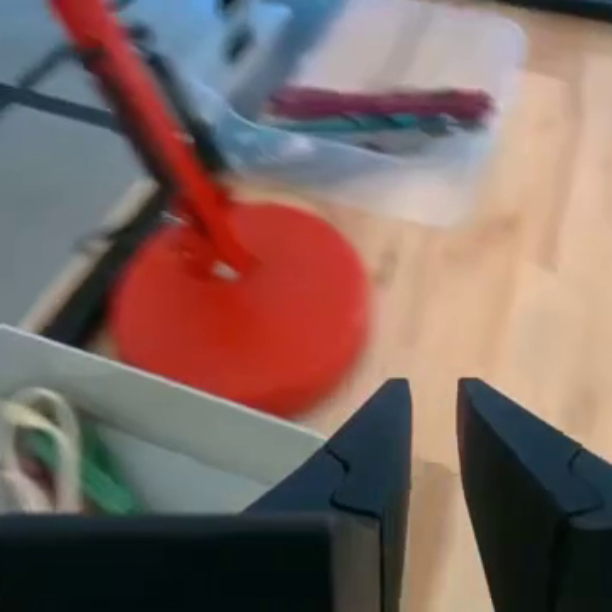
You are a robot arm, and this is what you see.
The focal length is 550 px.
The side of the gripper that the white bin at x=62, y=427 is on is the left.
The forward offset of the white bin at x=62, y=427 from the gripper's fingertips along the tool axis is 139mm.
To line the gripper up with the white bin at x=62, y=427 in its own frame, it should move 172mm left and 92mm down.
